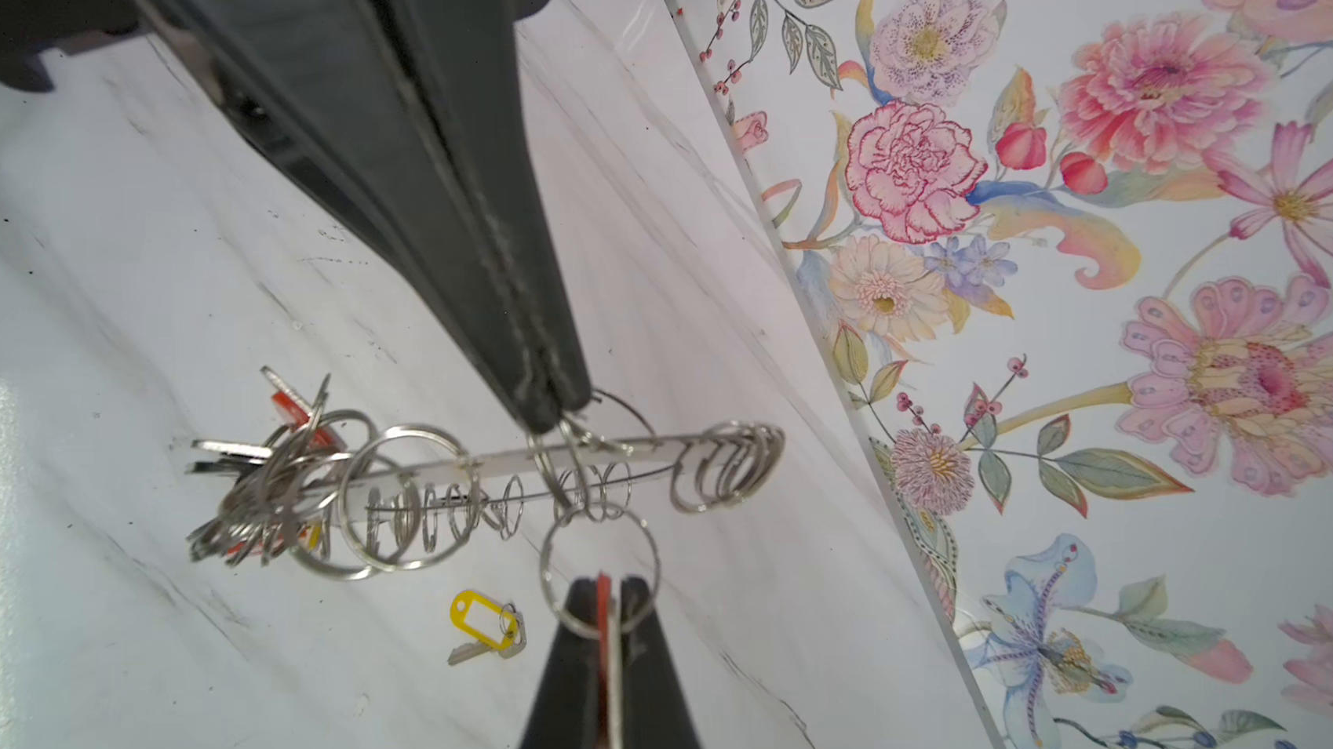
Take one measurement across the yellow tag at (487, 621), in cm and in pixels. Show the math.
Real size ~ 4.9 cm
Edge pixels: (452, 601), (515, 638)
Apparent size = sqrt((515 - 452)**2 + (638 - 601)**2) = 73 px
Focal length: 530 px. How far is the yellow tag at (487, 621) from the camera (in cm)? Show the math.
Distance from the camera = focal length * real size / apparent size = 530 * 4.9 / 73 = 35.6 cm
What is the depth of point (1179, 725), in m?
0.45
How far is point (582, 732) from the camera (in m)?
0.06
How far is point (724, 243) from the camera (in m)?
0.63
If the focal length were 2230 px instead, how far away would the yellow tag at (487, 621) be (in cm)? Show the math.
Distance from the camera = focal length * real size / apparent size = 2230 * 4.9 / 73 = 149.7 cm
